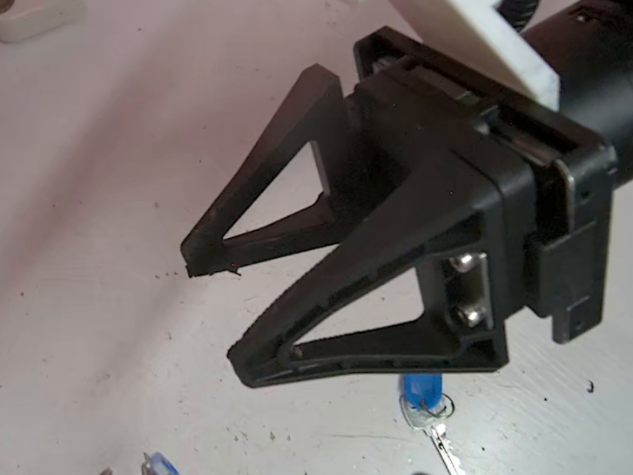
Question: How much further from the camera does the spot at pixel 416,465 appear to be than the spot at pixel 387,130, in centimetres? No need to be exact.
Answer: 16cm

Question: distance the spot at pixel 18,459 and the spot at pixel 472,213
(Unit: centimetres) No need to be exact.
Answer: 27cm

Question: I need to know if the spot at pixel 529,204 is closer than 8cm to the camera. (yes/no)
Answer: no

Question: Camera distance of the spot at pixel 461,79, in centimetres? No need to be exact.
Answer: 18cm

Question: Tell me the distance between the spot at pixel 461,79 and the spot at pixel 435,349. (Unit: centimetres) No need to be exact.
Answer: 7cm

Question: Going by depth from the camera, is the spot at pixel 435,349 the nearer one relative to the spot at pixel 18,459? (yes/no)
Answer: yes

